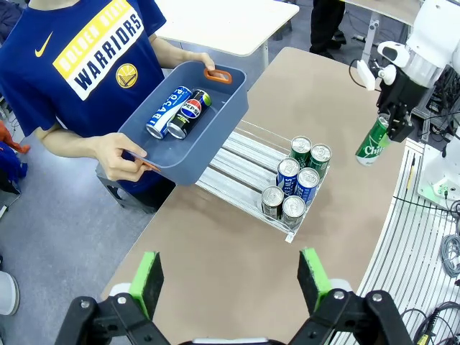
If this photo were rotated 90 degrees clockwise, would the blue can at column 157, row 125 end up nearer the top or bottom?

top

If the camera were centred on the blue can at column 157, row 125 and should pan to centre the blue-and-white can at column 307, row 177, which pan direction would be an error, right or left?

left

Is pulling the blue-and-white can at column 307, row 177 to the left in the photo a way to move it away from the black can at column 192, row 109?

no

